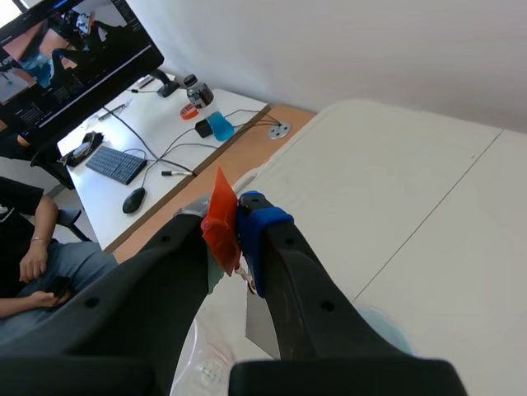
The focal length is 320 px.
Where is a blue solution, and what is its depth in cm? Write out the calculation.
Pixel: (222, 128)
Endpoints: (209, 116), (230, 137)
Span in pixels = sqrt((230 - 209)^2 + (137 - 116)^2) = 30 px
Actual span: about 9.2 cm
Depth = focal length * actual span / span in pixels = 320 * 9.2 / 30 = 98.1 cm
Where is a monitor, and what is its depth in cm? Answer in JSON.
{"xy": [72, 54], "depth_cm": 113.2}
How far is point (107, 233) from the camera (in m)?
0.980
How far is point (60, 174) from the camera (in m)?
2.279
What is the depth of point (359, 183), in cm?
44.4
